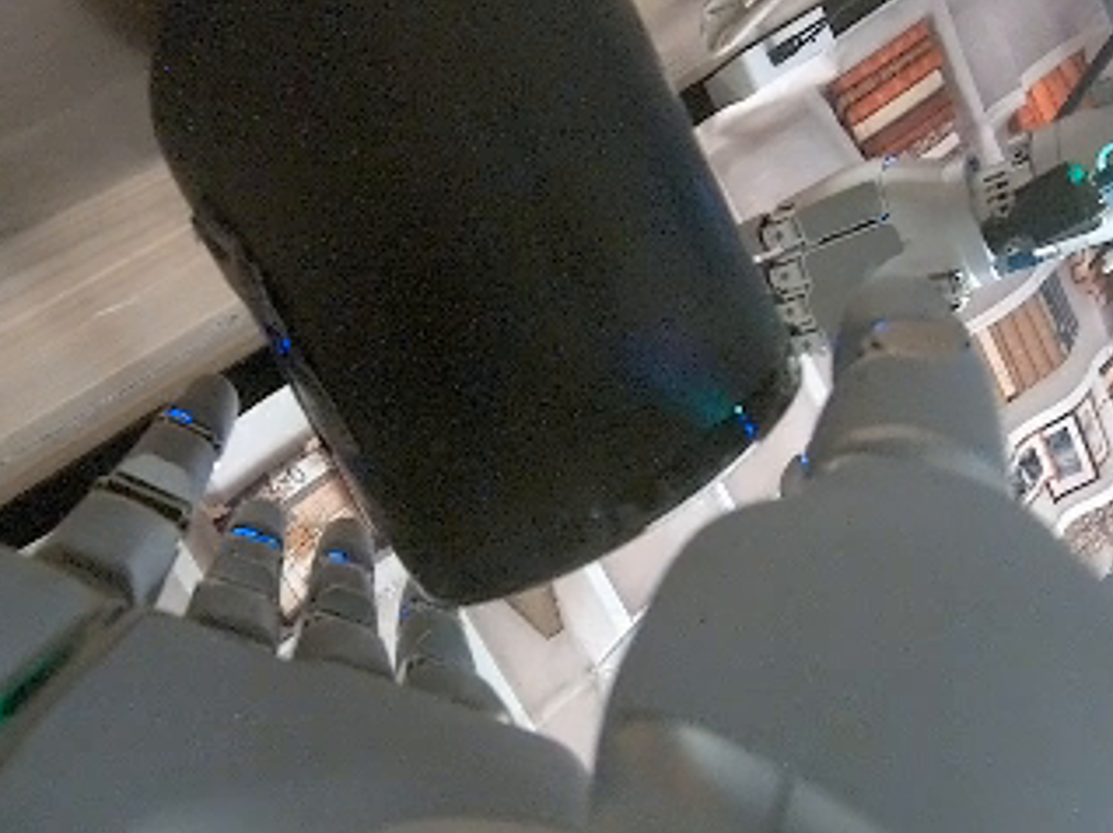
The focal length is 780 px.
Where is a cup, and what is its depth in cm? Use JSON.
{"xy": [463, 218], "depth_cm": 12.1}
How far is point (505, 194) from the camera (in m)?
0.12
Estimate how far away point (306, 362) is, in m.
0.14
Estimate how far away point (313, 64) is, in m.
0.12
